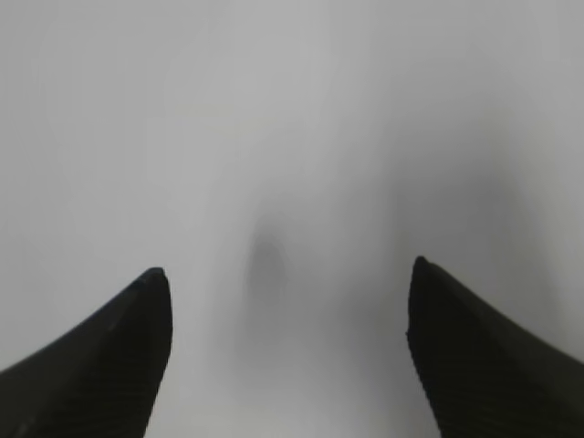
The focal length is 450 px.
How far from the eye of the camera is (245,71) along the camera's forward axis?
8.93 inches

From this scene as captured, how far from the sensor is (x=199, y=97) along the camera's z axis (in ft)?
0.749

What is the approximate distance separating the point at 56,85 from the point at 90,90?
0.065 feet

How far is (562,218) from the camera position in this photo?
7.32 inches

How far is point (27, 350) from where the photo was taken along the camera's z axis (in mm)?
205

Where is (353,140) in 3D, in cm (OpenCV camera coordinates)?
(2.8, -2.9, 20.9)

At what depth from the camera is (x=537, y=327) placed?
0.175 metres

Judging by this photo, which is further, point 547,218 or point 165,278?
point 547,218

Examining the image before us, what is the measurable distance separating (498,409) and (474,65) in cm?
17.4

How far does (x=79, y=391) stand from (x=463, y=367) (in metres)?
0.070

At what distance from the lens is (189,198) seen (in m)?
0.214

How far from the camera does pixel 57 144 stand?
234 mm

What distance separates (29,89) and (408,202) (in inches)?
8.14

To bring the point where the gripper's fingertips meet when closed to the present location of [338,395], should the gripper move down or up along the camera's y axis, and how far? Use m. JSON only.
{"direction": "down", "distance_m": 0.052}

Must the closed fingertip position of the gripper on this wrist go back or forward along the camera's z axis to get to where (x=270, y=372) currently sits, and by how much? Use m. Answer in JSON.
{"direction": "forward", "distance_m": 0.066}

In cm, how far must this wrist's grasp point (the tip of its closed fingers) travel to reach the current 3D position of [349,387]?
8.1

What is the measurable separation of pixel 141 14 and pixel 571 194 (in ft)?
0.741

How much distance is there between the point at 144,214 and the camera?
215mm

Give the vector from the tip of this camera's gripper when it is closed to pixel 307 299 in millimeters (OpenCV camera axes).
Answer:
(7, 17, 72)

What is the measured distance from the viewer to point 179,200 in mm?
215

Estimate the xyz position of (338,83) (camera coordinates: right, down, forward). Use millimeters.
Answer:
(21, -58, 218)

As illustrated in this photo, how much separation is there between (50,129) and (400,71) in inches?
7.13

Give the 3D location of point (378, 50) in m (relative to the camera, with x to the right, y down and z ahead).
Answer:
(0.041, -0.074, 0.219)

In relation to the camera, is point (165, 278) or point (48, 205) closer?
point (165, 278)
